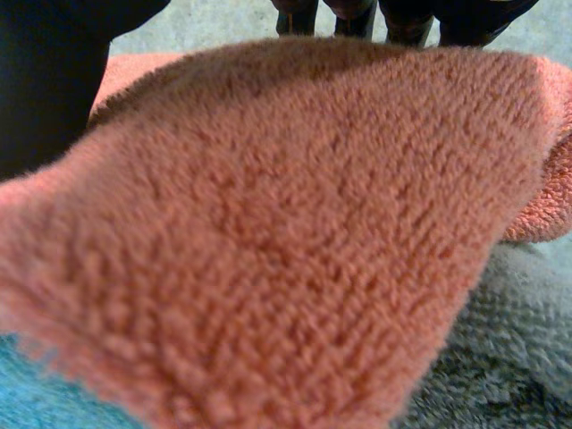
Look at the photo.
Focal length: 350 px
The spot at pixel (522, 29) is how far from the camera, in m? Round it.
0.42

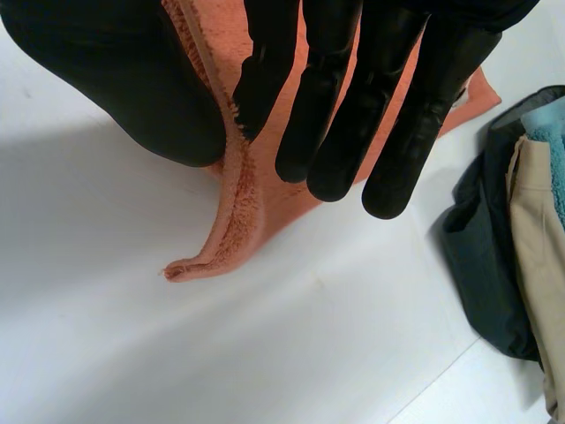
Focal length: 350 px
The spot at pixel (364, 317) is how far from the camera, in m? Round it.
0.25

